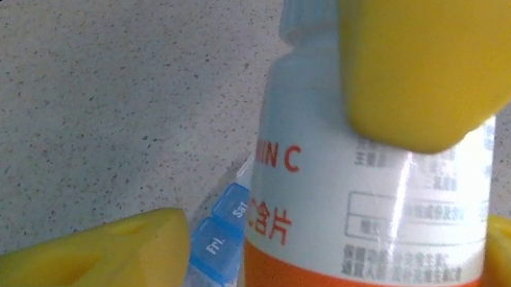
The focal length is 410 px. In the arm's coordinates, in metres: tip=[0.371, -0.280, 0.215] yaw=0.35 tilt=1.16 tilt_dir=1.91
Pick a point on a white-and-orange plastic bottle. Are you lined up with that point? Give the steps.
White-and-orange plastic bottle: at (376, 199)
Where the gripper would land if lowered vertically: (319, 233)
Error right in the picture: about 0.008 m
Error up in the picture: about -0.009 m (measured in the arm's xy plane; from this camera angle, the point appears above the landing spot)
Picture right, in the arm's axes = (cos(yaw), sin(yaw)) = (cos(0.35), sin(0.35)) = (0.939, 0.343)
Picture up, in the arm's axes = (-sin(yaw), cos(yaw)) = (-0.343, 0.939)
Move = error right * picture right + error up * picture up = 0.008 * (0.939, 0.343) + (-0.009) * (-0.343, 0.939) = (0.011, -0.006) m
Goal = tip + move = (0.371, -0.280) + (0.011, -0.006) = (0.382, -0.286) m
Length of the move = sqrt(0.011^2 + (-0.006)^2) = 0.013 m
Lined up (within 0.02 m)? 0.013 < 0.02, so yes
